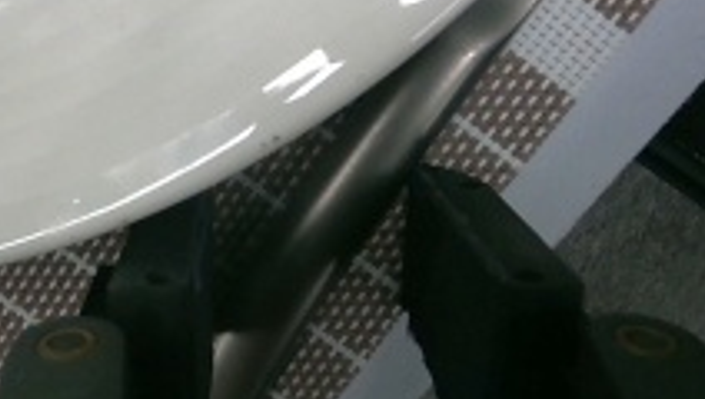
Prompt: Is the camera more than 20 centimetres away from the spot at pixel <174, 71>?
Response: No.

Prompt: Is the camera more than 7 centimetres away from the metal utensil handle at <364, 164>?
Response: Yes.

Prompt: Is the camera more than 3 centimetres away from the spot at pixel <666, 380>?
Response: Yes.

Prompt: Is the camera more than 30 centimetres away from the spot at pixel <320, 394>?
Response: No.

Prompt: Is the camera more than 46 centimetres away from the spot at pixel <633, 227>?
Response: Yes.

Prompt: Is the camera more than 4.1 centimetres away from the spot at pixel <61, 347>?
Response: Yes.

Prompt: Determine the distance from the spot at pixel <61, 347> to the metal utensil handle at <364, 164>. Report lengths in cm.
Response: 4.6 centimetres.

